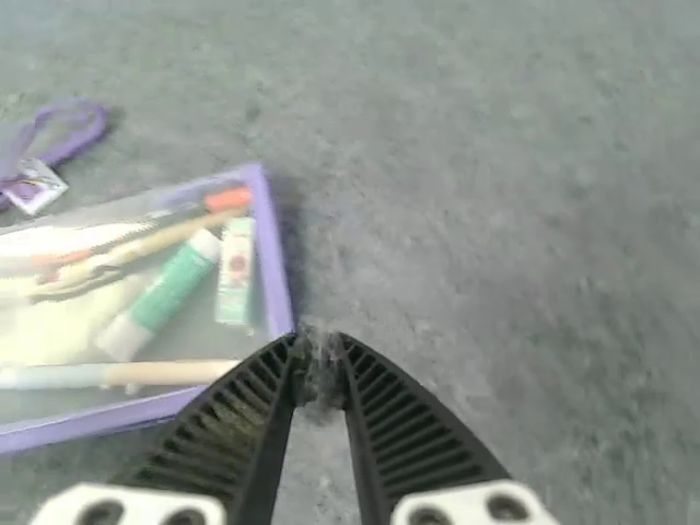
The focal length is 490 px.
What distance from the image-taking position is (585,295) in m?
0.245

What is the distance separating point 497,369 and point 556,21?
21.1 cm

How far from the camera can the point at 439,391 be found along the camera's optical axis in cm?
24.0

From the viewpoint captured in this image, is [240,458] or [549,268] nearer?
[240,458]

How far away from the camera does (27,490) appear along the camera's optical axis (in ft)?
0.830

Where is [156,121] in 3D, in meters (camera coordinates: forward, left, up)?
(0.314, 0.128, 0.090)

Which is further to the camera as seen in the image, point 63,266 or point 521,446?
point 63,266

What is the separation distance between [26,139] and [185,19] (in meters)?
0.132

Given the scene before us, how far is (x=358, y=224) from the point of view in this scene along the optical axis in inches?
10.77

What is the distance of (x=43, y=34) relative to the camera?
35.4 centimetres

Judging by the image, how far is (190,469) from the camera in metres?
0.085

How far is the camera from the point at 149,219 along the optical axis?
0.292m

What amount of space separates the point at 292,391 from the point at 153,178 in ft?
0.746

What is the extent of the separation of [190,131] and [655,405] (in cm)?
29.3

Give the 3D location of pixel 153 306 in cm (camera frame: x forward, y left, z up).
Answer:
(27.3, 11.3, -2.4)

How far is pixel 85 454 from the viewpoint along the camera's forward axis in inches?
10.03

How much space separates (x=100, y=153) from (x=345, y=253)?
17.4cm

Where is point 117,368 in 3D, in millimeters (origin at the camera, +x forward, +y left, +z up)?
(266, 129, -56)

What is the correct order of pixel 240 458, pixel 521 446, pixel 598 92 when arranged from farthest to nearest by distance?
1. pixel 598 92
2. pixel 521 446
3. pixel 240 458

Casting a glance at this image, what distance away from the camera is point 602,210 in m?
0.257

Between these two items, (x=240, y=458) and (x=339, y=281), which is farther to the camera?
(x=339, y=281)

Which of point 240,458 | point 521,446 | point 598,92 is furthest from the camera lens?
point 598,92

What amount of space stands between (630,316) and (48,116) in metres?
0.370
